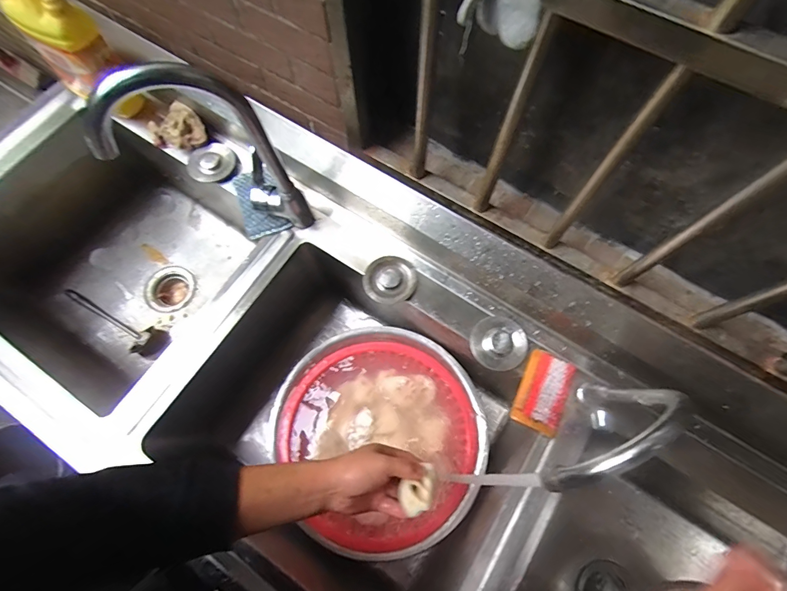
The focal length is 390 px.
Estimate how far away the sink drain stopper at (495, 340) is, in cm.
61.8
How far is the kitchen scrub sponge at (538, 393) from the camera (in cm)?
58.0
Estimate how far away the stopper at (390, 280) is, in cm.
65.4
